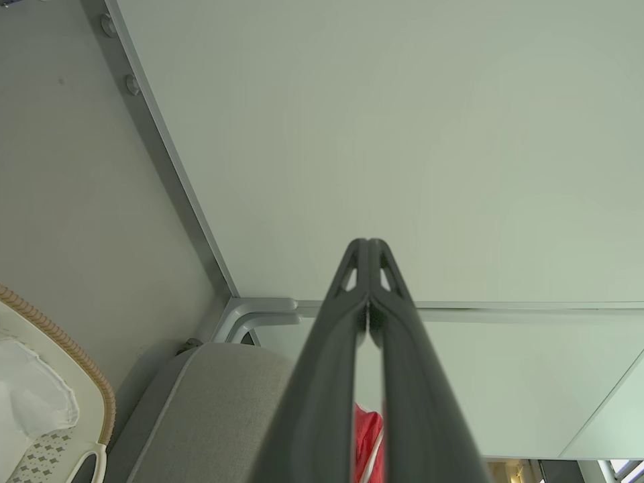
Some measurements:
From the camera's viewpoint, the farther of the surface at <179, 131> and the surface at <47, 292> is the surface at <179, 131>.
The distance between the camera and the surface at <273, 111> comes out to 59.6 centimeters.
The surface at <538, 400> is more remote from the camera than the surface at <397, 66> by 53.4 centimeters.
